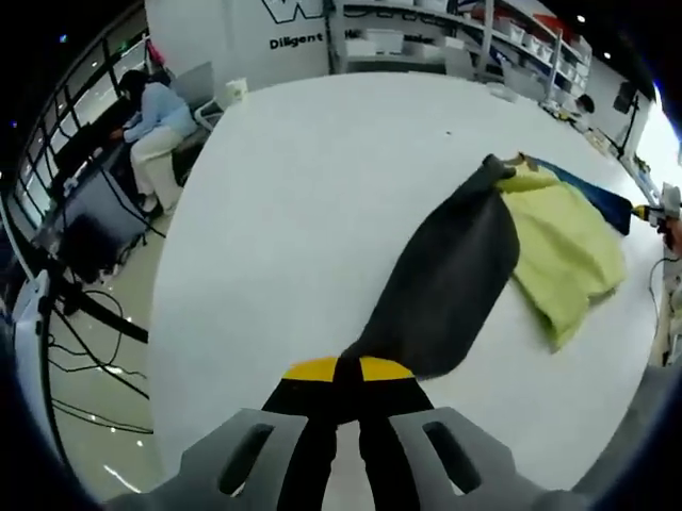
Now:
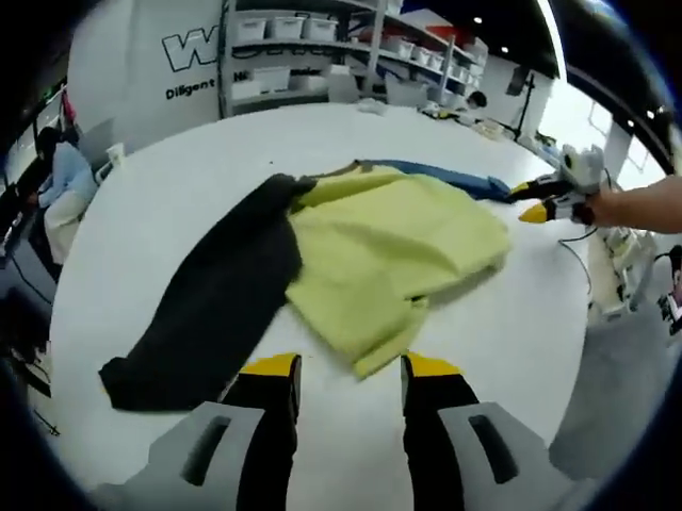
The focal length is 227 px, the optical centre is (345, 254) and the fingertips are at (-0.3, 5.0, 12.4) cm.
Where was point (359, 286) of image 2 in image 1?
[557, 279]
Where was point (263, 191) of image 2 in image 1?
[488, 171]
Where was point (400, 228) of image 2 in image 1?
[570, 235]
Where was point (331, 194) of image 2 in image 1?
[519, 186]
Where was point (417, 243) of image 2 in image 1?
[586, 254]
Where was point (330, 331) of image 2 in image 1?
[552, 310]
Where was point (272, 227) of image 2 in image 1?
[492, 208]
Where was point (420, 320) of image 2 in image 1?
[583, 317]
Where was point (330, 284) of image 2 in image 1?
[536, 271]
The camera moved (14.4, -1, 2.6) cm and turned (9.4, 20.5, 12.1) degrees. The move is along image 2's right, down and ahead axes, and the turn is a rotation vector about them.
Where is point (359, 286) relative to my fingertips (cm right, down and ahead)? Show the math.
Same point in image 1: (557, 279)
Lens distortion: too large to triangulate
Depth by eye: about 19.8 cm
Right of the camera = (x - centre x) * depth / focal length = (359 - 345) * 19.8 / 227 = 1.2 cm
Down from the camera = (y - centre y) * depth / focal length = (286 - 254) * 19.8 / 227 = 2.8 cm
From the fingertips = (right, down, depth) - fingertips = (1.2, 2.8, 19.8) - (-0.3, 5.0, 12.4) = (1.5, -2.2, 7.4) cm
Between the fingers? no
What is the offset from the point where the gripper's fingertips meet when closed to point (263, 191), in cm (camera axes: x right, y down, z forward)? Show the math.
Same point in image 1: (488, 171)
Lens distortion: too large to triangulate
Depth by eye: about 22.9 cm
Right of the camera: about -8.9 cm
Down from the camera: about -6.9 cm
From the fingertips = (right, down, depth) - fingertips = (-8.9, -6.9, 22.9) - (-0.3, 5.0, 12.4) = (-8.6, -11.9, 10.5) cm
Between the fingers? no
